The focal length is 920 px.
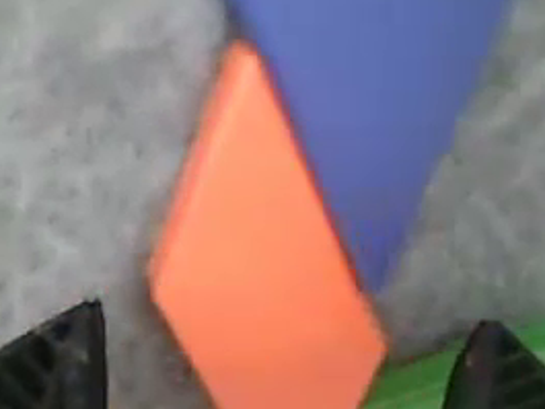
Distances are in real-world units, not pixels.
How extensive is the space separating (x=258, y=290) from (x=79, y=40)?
0.131 ft

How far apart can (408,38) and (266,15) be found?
0.018 metres

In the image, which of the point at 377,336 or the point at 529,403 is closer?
the point at 529,403

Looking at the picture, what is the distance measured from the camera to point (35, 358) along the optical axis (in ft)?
0.358

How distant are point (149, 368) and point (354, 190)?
40 millimetres

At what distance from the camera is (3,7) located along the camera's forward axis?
109 mm

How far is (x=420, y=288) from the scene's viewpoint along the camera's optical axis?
139mm

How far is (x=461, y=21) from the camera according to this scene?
11.5cm

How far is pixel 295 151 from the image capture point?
0.385 ft

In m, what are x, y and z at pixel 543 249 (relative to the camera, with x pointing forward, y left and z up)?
(0.142, -0.040, -0.007)

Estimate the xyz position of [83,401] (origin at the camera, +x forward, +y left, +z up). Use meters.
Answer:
(0.111, 0.023, -0.024)

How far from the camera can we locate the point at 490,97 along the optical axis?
13.0 cm

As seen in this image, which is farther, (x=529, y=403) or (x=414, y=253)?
(x=414, y=253)

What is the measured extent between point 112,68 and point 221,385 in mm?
45

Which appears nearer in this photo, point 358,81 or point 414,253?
point 358,81

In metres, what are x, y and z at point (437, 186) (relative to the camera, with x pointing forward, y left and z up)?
(0.133, -0.023, 0.003)

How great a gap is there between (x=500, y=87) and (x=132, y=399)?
6.8 cm

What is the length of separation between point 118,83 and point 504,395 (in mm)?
59

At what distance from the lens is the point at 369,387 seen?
14.0 centimetres

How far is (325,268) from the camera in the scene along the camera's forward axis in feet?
0.410

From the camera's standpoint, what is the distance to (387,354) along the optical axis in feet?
0.465
